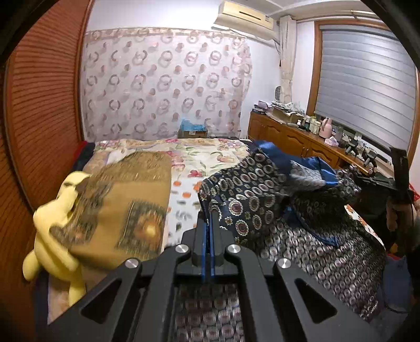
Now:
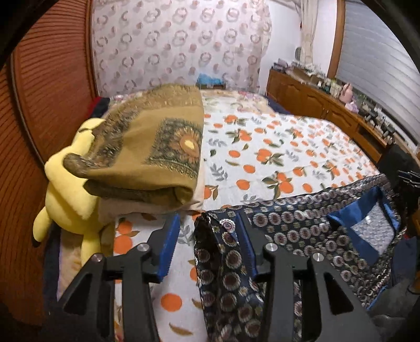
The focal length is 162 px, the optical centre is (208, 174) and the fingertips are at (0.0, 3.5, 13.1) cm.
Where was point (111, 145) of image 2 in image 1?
[89, 220]
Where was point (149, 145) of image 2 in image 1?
[117, 229]
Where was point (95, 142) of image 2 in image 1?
[77, 207]
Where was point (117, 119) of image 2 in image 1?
[94, 190]
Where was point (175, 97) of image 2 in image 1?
[145, 170]
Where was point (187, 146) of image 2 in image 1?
[149, 233]
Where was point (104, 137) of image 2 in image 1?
[84, 207]
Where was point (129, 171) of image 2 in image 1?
[101, 256]
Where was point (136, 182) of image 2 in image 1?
[108, 265]
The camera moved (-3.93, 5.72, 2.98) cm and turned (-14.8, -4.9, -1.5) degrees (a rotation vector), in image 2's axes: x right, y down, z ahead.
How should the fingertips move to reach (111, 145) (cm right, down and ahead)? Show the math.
In image 1: (89, 220)
Lens distortion: too large to triangulate
Depth by eye ≈ 21.1 cm
Right of the camera ≈ -14.6 cm
Down from the camera ≈ -4.5 cm
From the fingertips = (right, down, depth) - fingertips = (-14.6, -4.5, 21.1) - (0.0, 3.5, 13.1) = (-14.6, -8.0, 8.0) cm
Is that point where the fingertips would close? no
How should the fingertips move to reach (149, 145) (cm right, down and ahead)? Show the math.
In image 1: (117, 229)
Lens distortion: too large to triangulate
Depth by eye ≈ 19.2 cm
Right of the camera ≈ -7.5 cm
Down from the camera ≈ -3.8 cm
From the fingertips = (right, down, depth) - fingertips = (-7.5, -3.8, 19.2) - (0.0, 3.5, 13.1) = (-7.5, -7.3, 6.1) cm
Is that point where the fingertips would close? no
